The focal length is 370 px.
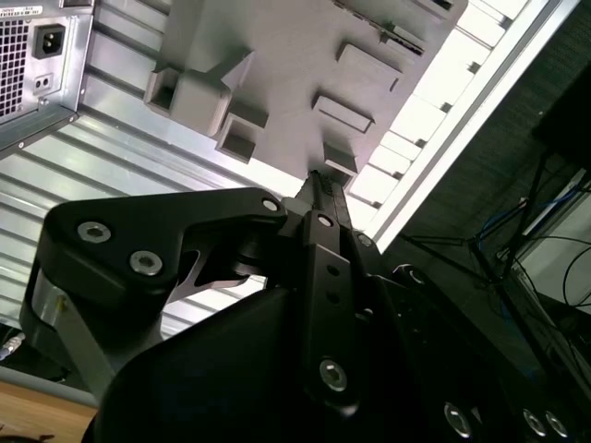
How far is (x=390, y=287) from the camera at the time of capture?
0.096m

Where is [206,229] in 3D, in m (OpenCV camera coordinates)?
(-0.023, 0.003, 0.097)

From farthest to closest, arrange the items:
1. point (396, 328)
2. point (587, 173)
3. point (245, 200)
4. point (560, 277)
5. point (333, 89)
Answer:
point (560, 277)
point (587, 173)
point (333, 89)
point (245, 200)
point (396, 328)

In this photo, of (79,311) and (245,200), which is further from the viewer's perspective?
(245,200)

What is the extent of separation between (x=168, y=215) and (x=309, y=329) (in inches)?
1.76

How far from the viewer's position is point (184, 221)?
0.091 meters

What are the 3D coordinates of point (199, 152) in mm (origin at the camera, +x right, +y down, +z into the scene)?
(-97, -69, 377)

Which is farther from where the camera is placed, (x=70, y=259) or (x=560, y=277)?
(x=560, y=277)

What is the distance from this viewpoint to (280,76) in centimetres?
32.7

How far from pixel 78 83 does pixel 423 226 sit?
4.169 ft

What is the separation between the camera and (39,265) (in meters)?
0.075

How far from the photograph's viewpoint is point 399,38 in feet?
0.935

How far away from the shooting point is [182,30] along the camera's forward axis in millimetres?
312

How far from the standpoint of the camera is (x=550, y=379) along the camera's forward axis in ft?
2.856

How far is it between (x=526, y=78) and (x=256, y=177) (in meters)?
1.098

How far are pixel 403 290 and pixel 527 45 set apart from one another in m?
0.321

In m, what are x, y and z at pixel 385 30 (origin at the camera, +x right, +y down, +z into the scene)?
(0.072, -0.149, 0.288)

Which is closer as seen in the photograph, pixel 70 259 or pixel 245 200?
pixel 70 259

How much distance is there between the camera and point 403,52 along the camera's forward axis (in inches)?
11.54

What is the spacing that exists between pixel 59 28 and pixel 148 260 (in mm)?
313

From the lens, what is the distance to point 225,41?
315mm

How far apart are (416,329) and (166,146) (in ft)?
1.138

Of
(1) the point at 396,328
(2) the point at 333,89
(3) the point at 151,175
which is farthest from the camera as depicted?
(3) the point at 151,175
